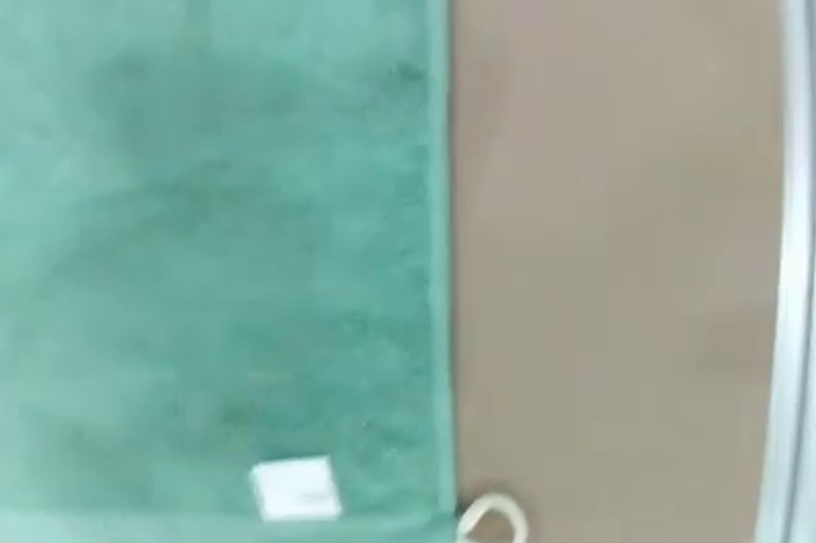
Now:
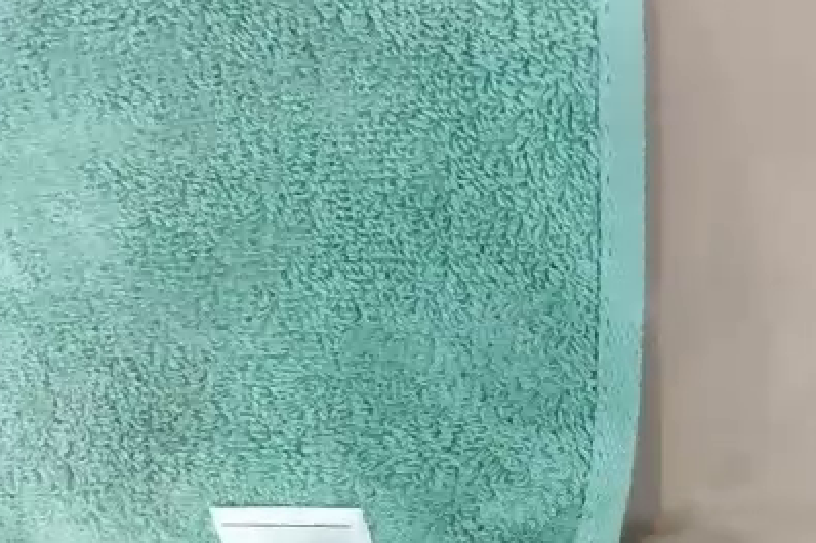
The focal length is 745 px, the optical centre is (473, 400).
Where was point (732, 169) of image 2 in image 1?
[486, 295]
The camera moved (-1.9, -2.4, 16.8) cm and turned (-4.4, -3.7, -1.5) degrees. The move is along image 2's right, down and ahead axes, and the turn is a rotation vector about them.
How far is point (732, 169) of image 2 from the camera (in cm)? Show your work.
Same point in image 1: (486, 295)
Lens distortion: too large to triangulate
Estimated depth ≈ 11.6 cm
